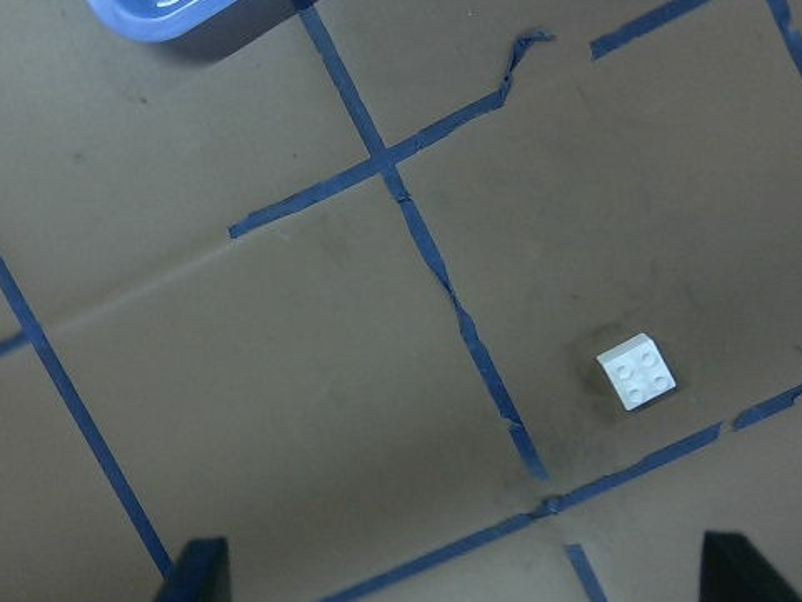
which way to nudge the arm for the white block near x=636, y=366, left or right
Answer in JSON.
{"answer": "right"}
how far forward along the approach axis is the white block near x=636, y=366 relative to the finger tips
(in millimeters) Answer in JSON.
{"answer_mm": 285}
